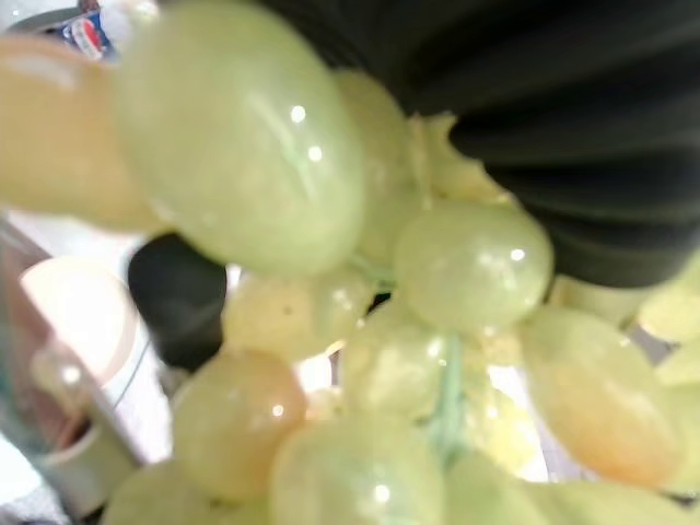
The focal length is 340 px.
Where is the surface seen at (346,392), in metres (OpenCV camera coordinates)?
(-0.003, 0.022, 0.070)

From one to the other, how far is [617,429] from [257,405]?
0.064 metres

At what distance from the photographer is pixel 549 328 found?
67 millimetres

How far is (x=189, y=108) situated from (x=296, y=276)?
3.1 centimetres

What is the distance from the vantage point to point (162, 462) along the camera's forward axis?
7.7cm

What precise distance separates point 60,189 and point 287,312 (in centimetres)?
4.0

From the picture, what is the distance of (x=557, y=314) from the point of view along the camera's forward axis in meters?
0.067

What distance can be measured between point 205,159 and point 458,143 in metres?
0.042

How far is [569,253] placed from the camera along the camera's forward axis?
0.206 feet

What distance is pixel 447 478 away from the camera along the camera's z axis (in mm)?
61

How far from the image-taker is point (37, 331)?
0.073 meters

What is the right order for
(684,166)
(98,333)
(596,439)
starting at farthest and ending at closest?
(98,333) > (596,439) > (684,166)

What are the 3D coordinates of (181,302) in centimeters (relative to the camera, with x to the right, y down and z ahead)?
(-4.4, 0.5, 8.4)

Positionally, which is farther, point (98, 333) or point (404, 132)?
point (98, 333)

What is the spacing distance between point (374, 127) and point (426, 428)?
0.190 ft

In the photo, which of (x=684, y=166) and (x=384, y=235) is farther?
(x=384, y=235)

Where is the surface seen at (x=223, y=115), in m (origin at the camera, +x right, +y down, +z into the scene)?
(-0.018, -0.022, 0.046)

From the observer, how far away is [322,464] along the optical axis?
57 mm

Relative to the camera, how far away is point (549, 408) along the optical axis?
0.219 feet

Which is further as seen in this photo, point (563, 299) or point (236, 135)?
point (563, 299)

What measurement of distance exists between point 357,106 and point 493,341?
0.054 meters

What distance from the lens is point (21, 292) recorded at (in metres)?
0.080

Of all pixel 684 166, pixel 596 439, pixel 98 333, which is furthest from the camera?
pixel 98 333
